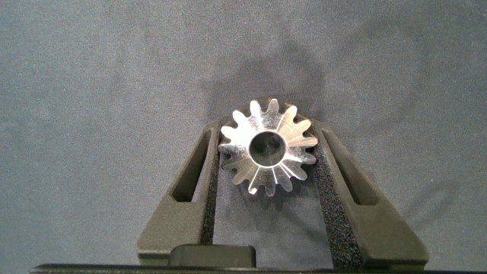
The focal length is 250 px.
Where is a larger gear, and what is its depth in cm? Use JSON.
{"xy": [268, 156], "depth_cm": 11.0}
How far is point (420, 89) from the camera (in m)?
0.12
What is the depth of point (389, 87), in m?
0.12
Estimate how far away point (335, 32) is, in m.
0.12
